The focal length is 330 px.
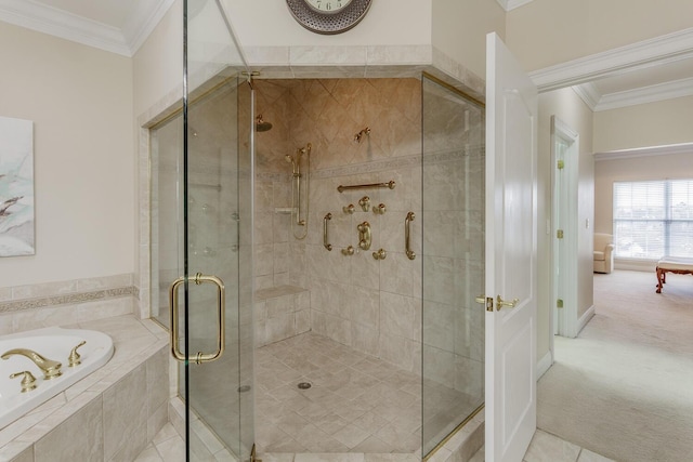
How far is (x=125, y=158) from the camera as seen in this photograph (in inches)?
107

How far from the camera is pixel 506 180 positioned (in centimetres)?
155

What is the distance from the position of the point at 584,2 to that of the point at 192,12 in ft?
6.77

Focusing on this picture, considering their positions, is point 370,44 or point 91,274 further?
point 91,274

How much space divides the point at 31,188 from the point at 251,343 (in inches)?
77.8

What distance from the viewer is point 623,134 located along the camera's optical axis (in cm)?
425

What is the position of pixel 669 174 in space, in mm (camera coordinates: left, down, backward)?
(-6934, -1208, -7141)

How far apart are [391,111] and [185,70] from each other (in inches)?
82.1

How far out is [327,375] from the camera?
8.65ft

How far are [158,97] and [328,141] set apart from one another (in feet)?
5.03

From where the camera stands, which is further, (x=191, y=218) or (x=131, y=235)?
(x=131, y=235)

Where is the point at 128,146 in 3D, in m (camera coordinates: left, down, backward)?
(1.79, -0.69, -2.73)

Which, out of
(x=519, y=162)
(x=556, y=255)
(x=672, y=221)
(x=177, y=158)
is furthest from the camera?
(x=672, y=221)

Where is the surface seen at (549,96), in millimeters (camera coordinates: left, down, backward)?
(-1754, -1160, -2875)

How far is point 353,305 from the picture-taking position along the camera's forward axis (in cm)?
317

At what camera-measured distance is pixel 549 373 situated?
2822 millimetres

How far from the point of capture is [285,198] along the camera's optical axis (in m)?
3.85

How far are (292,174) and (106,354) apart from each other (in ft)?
7.97

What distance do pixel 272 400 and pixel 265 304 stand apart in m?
1.12

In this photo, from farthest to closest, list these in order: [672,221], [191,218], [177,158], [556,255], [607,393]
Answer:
1. [672,221]
2. [556,255]
3. [607,393]
4. [177,158]
5. [191,218]

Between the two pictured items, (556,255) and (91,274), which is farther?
(556,255)

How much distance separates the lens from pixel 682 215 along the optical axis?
7.10 meters

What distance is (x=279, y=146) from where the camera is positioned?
3799mm
